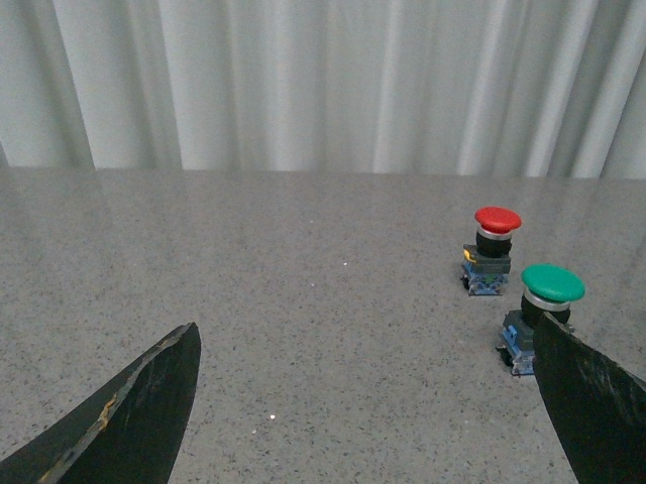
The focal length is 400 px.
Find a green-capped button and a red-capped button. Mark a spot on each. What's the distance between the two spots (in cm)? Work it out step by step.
Green-capped button: pixel (552, 282), depth ~ 26.3 cm
Red-capped button: pixel (497, 219), depth ~ 33.9 cm
Difference in the image plane ~ 4.7 cm
Depth difference = 33.9 - 26.3 = 7.6 cm
Straight-line distance = sqrt(difference in the image plane**2 + depth difference**2) = sqrt(4.7**2 + 7.6**2) = 8.9 cm
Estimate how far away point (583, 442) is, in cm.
8.2
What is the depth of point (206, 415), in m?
0.257
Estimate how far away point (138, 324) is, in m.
0.333
